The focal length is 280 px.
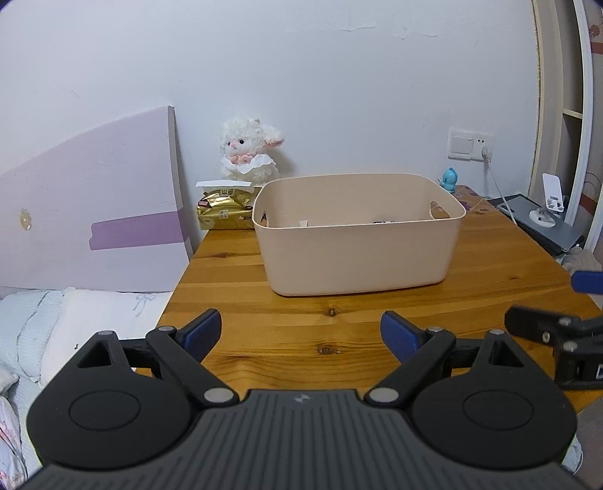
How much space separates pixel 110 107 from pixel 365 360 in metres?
0.910

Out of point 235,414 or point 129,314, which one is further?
point 129,314

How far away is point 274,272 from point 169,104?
0.609m

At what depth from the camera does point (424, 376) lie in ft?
0.221

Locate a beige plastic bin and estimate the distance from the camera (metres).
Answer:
(357,260), 0.342 metres

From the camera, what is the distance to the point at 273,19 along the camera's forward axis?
0.543 meters

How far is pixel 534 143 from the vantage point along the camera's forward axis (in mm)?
685

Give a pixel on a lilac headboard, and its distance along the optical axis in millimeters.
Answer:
(94,210), 693 millimeters

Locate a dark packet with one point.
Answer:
[384,221]

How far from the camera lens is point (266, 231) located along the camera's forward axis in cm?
32.7

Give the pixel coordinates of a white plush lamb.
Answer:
(248,154)

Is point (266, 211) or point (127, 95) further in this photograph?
point (127, 95)

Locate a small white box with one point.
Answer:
(303, 222)

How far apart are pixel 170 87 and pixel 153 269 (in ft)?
1.744

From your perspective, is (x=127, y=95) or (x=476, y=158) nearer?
(x=127, y=95)

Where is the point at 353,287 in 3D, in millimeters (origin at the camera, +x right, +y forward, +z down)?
(68, 370, 56)

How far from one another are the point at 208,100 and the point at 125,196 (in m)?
0.354

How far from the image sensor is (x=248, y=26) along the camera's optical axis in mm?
550

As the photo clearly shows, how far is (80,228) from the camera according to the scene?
0.712 metres

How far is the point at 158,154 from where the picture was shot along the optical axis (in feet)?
2.132

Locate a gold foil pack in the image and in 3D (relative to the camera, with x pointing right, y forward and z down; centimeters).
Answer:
[226, 215], at (-15.9, 57.2, -6.4)

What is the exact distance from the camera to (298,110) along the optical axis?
67.5 centimetres

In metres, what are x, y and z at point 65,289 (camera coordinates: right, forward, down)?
(-0.932, 0.803, 0.173)
